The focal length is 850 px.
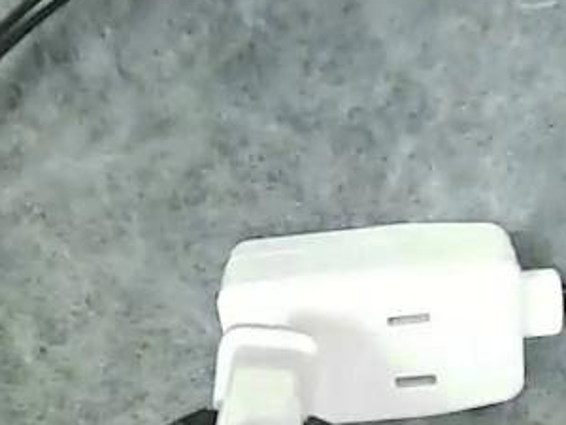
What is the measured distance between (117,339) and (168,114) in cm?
4.5

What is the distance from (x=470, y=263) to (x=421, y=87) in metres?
0.031

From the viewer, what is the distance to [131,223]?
0.158 meters

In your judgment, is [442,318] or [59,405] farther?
[59,405]

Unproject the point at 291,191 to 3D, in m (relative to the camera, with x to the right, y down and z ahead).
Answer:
(0.002, -0.004, 0.154)

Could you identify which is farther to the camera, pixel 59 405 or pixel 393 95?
pixel 59 405

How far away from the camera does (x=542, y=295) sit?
14.8 cm

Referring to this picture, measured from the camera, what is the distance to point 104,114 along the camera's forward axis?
5.98 inches

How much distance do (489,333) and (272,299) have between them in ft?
0.126

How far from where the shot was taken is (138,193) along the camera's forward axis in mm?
156

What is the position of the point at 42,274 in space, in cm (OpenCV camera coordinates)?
(-4.5, 1.2, 16.2)

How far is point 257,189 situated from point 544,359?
65 millimetres

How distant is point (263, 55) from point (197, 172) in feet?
0.078

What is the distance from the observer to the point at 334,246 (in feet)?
0.497

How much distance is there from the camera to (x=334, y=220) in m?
0.156

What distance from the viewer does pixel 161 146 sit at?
0.502ft

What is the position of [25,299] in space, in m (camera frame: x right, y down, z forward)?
(-0.049, 0.017, 0.164)

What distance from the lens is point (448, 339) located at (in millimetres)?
147

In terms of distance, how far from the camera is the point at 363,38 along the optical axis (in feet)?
0.479

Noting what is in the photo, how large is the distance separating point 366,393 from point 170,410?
0.043 meters
